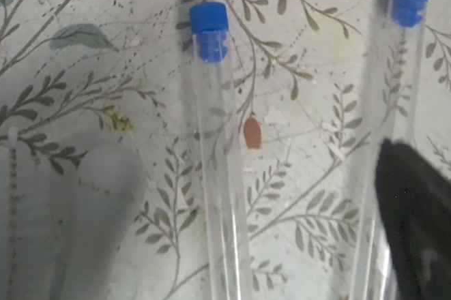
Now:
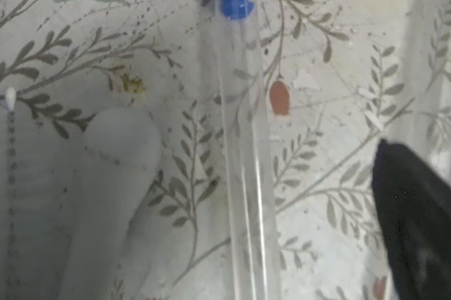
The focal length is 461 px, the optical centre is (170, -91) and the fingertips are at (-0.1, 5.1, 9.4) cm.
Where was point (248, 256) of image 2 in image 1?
[224, 279]
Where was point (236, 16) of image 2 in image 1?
[212, 59]
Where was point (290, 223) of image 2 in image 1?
[262, 248]
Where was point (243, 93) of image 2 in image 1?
[220, 129]
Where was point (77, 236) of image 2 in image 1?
[71, 263]
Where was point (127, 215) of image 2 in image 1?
[116, 243]
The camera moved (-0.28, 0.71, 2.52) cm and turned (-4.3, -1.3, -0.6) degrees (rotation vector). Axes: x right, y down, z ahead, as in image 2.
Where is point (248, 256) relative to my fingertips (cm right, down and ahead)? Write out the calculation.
Same point in image 1: (224, 279)
Lens distortion: small, but non-square pixels can throw off triangulation
Depth ≈ 14.7 cm
Right of the camera ≈ 2.5 cm
Down from the camera ≈ 10.4 cm
Offset = (right, down, depth) - fingertips = (2.5, 10.4, 14.7) - (-0.1, 5.1, 9.4) = (2.6, 5.3, 5.3) cm
Between the fingers? no
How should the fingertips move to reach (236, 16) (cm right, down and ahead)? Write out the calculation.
Same point in image 1: (212, 59)
Lens distortion: small
With the camera's turn undone = (212, 59) rotated by (4.3, 1.3, 0.6) degrees = (220, 22)
Disparity in x = 220 - 236 = -16 px
Pixels from centre = 220 - 170 = 50 px
Depth = (focal length * move right - pixels from centre * move ahead) / disparity = (461 * (-0.28) - 50 * 2.52) / (-16) = (-129.08 - 126) / (-16) = -255.08 / (-16) = 15.9 cm
Right of the camera ≈ 2.3 cm
Down from the camera ≈ 3.4 cm
Offset = (right, down, depth) - fingertips = (2.3, 3.4, 15.9) - (-0.1, 5.1, 9.4) = (2.4, -1.7, 6.5) cm
Between the fingers? no
